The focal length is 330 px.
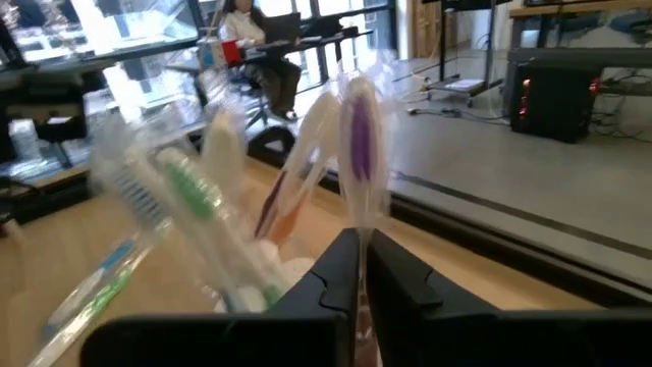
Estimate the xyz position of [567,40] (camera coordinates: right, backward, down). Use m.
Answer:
(1.887, -2.613, -1.143)

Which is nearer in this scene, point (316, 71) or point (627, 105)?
point (627, 105)

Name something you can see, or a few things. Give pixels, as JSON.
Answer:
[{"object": "purple toothbrush", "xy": [357, 138]}]

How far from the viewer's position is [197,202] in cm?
12.4

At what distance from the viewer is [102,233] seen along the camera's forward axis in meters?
0.392

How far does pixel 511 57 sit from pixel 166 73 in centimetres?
293.1

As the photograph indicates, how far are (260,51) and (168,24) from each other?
1340mm

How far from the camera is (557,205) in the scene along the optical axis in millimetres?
1626

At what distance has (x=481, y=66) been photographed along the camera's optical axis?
3396 mm

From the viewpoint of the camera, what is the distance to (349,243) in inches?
3.59

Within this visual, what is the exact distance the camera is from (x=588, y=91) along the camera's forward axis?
201.2 centimetres

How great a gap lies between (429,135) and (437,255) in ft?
7.896

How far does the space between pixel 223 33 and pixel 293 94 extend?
71.9 cm

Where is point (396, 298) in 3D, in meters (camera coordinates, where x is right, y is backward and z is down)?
(0.013, -0.068, 0.024)

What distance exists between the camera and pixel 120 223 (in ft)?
1.332

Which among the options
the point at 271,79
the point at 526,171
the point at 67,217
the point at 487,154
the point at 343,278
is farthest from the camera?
the point at 271,79

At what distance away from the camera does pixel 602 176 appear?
1803 mm

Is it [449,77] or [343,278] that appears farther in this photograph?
[449,77]
